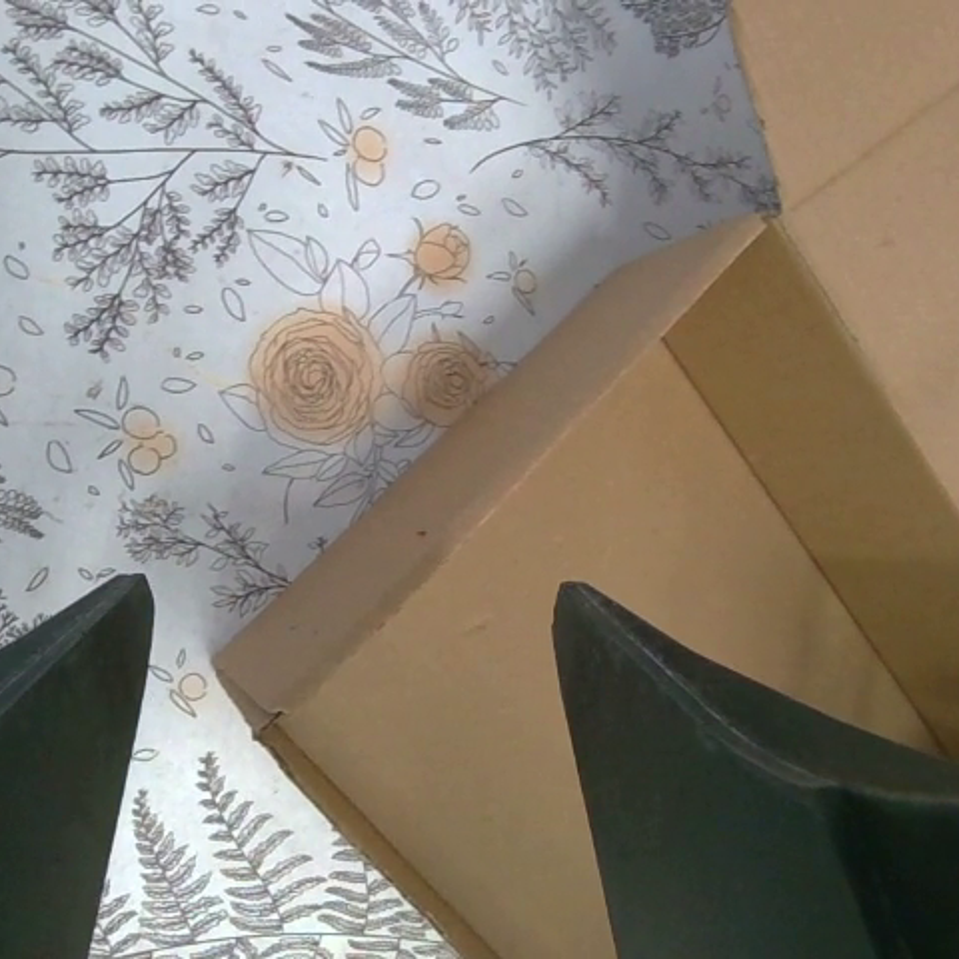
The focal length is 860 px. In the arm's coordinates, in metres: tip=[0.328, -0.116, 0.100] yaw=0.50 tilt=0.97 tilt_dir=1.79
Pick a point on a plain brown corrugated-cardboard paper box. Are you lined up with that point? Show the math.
Plain brown corrugated-cardboard paper box: pixel (874, 480)
Spot straight below the gripper: (234, 569)
Gap right in the image ~ 0.185 m
Gap up in the image ~ 0.025 m
Image right, in the arm's axes = (cos(yaw), sin(yaw)) = (cos(0.50), sin(0.50)) = (0.878, 0.479)
Image up, in the arm's axes = (-sin(yaw), cos(yaw)) = (-0.479, 0.878)
Move = gap right * image right + gap up * image up = 0.185 * (0.878, 0.479) + 0.025 * (-0.479, 0.878) = (0.150, 0.111) m
Goal = tip + move = (0.328, -0.116) + (0.150, 0.111) = (0.478, -0.005) m
Length of the move = sqrt(0.150**2 + 0.111**2) = 0.187 m
Lined up (within 0.02 m)? 0.187 >= 0.02, so no
